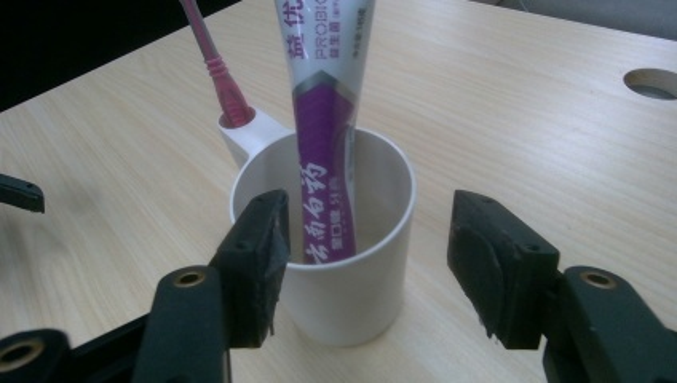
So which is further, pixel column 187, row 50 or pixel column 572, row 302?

Pixel column 187, row 50

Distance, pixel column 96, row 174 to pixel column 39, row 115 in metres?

0.157 m

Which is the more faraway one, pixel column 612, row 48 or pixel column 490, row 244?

Pixel column 612, row 48

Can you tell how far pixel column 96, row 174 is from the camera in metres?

0.315 m

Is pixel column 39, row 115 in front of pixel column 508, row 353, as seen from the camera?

No

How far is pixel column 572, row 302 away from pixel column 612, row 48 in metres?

0.404 m

